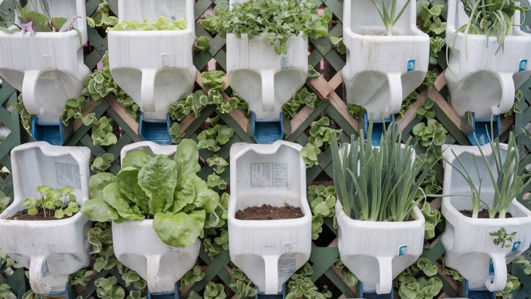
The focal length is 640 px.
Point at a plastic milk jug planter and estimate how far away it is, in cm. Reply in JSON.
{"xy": [268, 236], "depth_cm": 107.4}
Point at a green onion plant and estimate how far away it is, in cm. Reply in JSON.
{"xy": [378, 177], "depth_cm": 108.0}
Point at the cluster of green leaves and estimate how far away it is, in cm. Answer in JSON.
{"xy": [157, 194], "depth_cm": 108.3}
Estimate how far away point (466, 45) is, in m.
1.11
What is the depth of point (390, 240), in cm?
108.3
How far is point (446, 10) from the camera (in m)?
1.18
